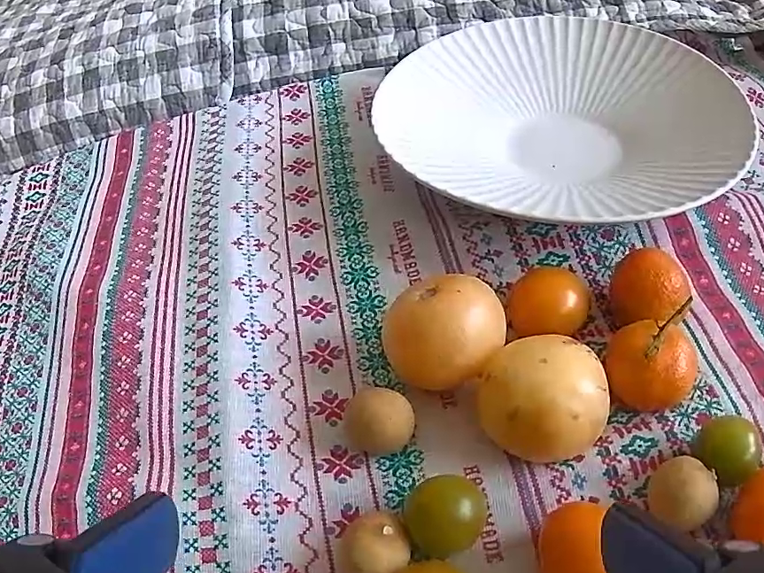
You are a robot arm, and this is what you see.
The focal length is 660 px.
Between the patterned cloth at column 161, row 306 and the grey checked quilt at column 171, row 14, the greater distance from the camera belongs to the grey checked quilt.
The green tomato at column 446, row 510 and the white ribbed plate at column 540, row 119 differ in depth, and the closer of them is the green tomato.
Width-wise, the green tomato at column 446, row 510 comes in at 3 centimeters.
